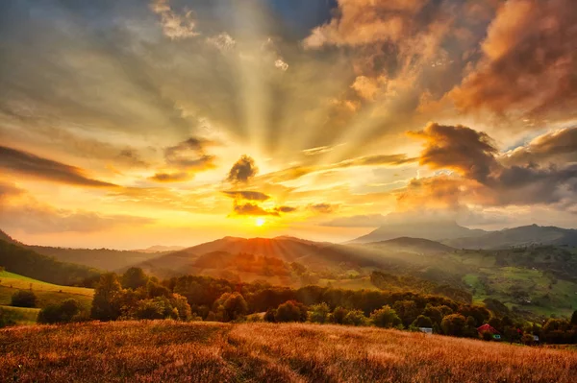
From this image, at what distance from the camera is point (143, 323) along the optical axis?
18969 millimetres

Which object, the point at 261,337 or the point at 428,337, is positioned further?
the point at 428,337

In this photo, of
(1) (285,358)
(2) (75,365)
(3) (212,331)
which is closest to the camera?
(2) (75,365)

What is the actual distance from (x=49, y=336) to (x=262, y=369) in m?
11.2

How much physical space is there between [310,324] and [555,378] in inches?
739

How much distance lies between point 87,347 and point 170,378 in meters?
6.11

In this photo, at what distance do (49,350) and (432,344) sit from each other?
1879 centimetres

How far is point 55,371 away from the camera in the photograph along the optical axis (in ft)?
28.6

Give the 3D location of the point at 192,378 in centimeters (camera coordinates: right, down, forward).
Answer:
(-260, 510, 826)

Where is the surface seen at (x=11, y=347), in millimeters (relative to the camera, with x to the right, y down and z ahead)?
(-10838, 6124, 11859)

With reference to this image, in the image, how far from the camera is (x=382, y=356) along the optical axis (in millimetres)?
12148

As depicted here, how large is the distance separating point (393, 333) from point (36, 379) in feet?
70.9

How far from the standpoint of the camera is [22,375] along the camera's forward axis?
8422mm

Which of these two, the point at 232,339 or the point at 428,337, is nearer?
the point at 232,339

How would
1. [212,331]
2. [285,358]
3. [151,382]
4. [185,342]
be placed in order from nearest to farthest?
[151,382] → [285,358] → [185,342] → [212,331]

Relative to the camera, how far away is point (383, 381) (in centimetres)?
906

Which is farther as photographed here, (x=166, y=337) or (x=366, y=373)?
(x=166, y=337)

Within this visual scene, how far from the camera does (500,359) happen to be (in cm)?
1316

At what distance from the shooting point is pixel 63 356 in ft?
34.1

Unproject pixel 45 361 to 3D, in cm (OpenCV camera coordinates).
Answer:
(-782, 548, 977)

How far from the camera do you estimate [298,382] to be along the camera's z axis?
8.55 m

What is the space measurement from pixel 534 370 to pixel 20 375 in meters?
17.1

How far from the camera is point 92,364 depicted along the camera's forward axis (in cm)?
956
